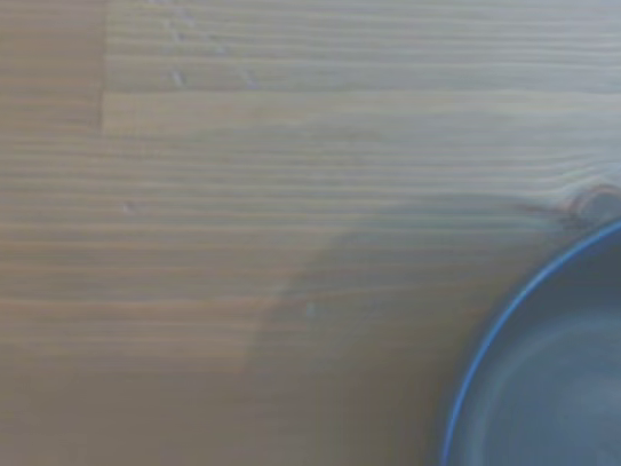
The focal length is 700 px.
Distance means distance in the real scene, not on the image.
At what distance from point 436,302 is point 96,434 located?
90mm

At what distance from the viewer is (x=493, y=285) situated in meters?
0.186

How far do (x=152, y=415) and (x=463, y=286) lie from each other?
0.279 feet

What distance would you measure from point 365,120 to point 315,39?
25 mm

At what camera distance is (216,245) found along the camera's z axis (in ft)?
0.582

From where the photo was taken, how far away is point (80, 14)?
176 mm

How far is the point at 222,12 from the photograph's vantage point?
0.594 ft

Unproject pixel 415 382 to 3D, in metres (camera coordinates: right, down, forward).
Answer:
(0.027, 0.038, 0.181)

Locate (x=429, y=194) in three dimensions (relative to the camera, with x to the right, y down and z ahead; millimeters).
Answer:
(31, -10, 185)

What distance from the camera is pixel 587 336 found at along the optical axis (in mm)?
182

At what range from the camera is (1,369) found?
16.9 cm

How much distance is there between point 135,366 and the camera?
0.566ft

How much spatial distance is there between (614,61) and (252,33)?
0.326ft

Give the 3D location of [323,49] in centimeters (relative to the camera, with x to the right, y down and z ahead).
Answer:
(0.3, -4.8, 18.4)

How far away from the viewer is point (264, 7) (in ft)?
0.599

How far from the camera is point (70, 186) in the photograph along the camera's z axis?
6.83 inches

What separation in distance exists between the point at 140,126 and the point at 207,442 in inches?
3.16
